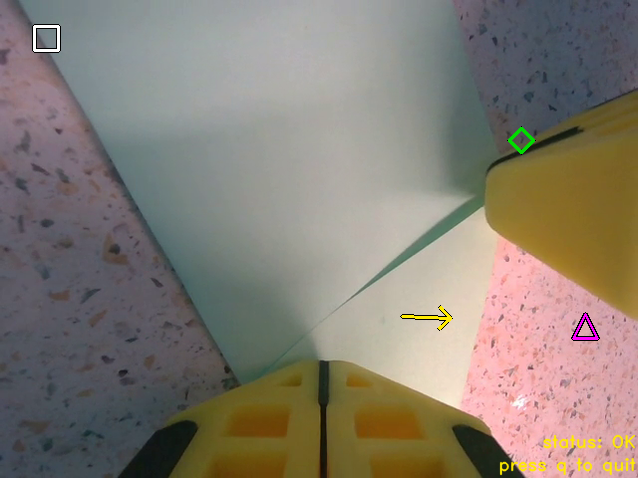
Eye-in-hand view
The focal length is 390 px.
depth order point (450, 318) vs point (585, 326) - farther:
Point (585, 326).
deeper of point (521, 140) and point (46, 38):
Point (521, 140).
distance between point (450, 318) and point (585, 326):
2.7 inches.
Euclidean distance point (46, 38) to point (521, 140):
4.9 inches.
